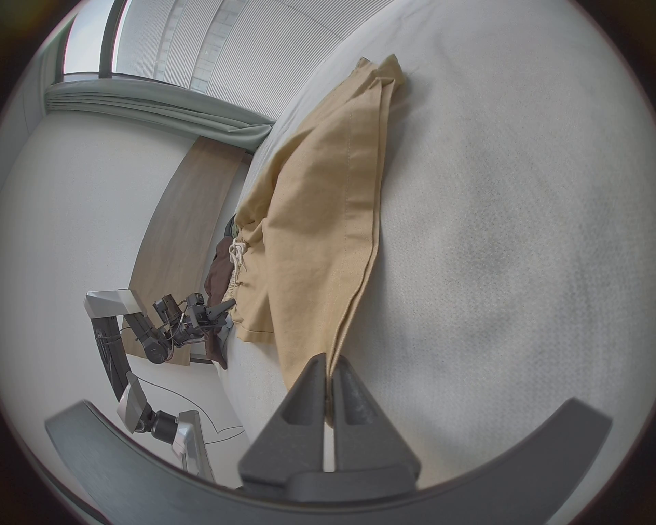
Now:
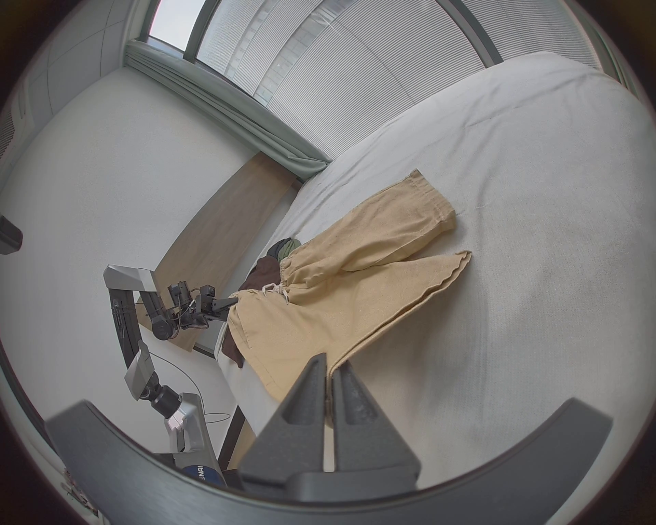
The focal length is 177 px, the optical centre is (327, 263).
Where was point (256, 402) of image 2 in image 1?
[240, 407]
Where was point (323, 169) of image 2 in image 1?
[269, 132]
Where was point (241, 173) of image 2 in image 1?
[185, 164]
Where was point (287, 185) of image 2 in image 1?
[237, 161]
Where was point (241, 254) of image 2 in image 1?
[207, 247]
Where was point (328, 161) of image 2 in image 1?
[272, 122]
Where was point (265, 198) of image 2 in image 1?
[218, 182]
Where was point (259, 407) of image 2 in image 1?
[243, 413]
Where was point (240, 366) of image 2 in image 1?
[224, 366]
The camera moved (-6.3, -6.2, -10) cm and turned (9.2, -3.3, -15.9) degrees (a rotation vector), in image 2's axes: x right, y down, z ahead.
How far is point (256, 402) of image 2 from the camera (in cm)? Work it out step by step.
In image 1: (240, 407)
Lens distortion: too large to triangulate
Estimated depth ≈ 32.8 cm
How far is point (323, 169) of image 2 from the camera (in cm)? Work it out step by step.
In image 1: (269, 132)
Lens distortion: too large to triangulate
Estimated depth ≈ 123.1 cm
